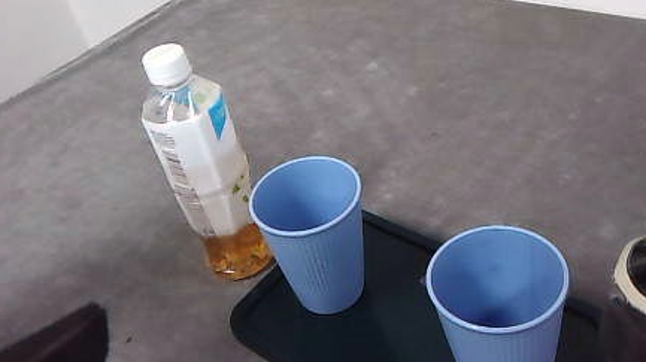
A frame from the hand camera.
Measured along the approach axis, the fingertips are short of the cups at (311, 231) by 31.0 cm.
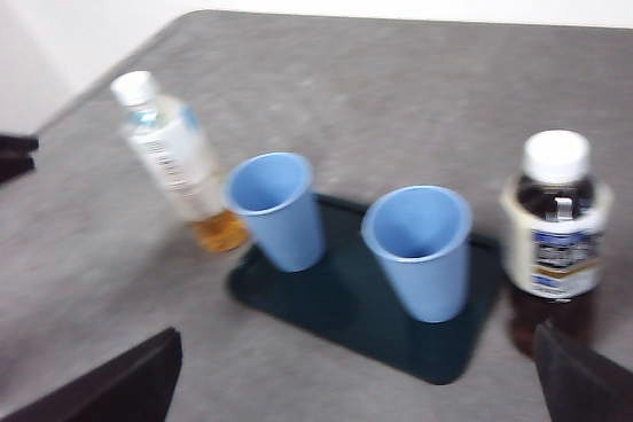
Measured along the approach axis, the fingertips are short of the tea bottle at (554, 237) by 18.4 cm.
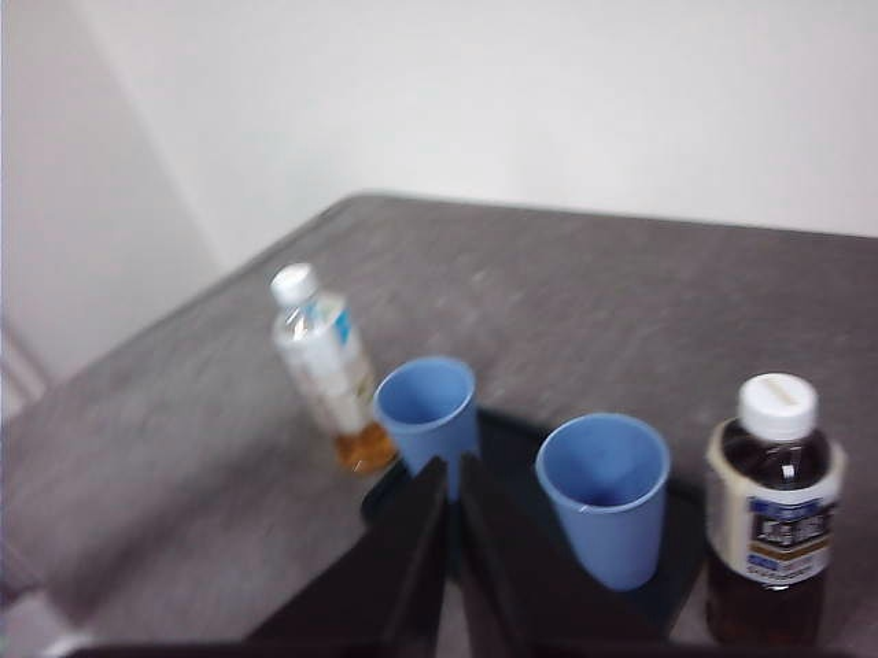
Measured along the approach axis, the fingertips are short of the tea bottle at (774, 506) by 14.1 cm.
